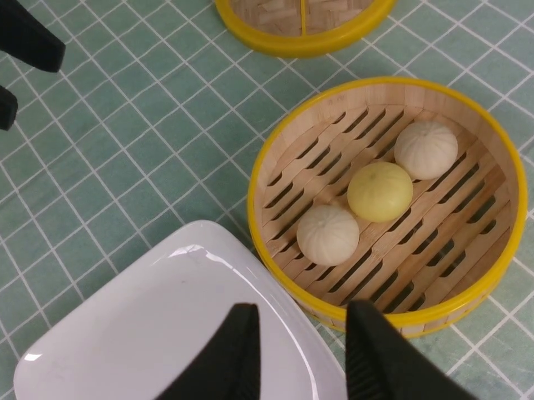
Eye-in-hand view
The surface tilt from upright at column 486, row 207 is 84°.
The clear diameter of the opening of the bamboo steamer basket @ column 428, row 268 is 0.214 meters.
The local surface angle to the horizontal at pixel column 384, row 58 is 0°.
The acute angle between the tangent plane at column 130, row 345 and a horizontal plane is 1°.
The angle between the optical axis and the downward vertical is 29°.
